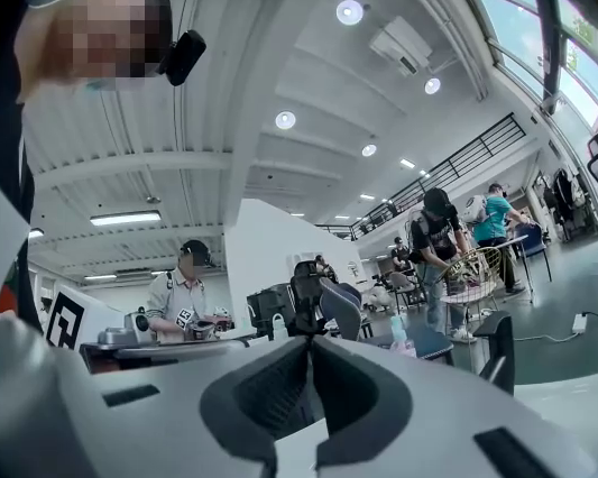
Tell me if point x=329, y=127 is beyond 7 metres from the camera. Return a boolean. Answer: false
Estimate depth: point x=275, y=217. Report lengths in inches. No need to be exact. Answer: 172 inches
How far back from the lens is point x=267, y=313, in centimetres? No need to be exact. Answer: 248 centimetres
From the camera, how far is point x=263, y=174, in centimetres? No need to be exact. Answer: 630 centimetres
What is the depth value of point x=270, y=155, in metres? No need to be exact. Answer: 5.70 metres
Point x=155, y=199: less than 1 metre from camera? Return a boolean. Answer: false
